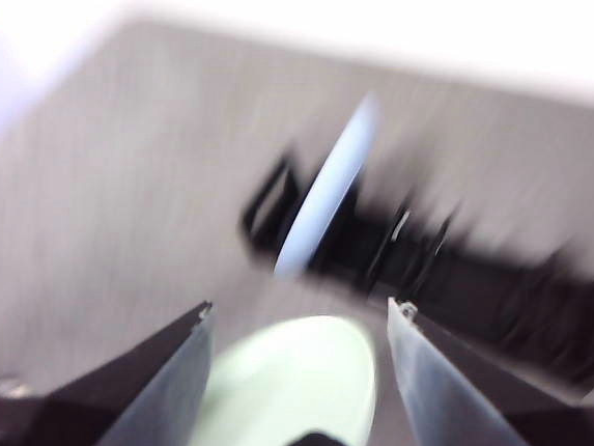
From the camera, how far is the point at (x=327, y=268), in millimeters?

553 millimeters.

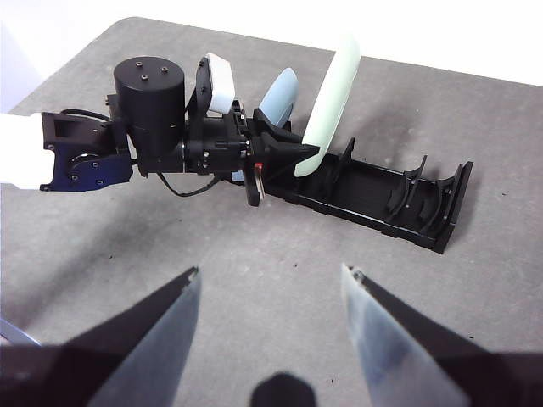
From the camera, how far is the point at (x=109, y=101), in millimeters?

384 millimeters.

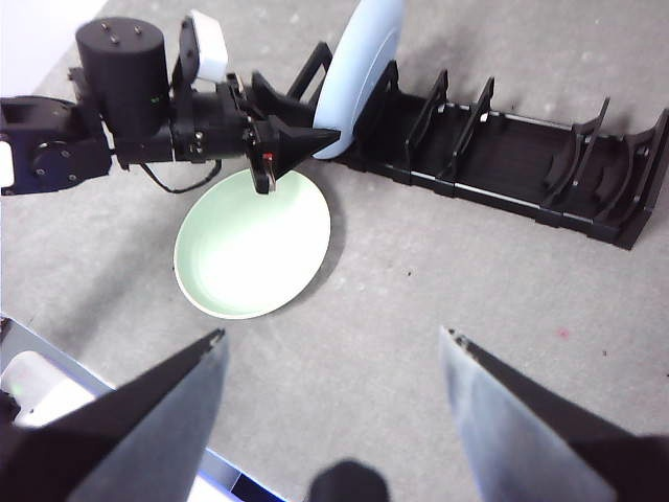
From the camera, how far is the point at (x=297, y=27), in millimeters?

727 millimeters.

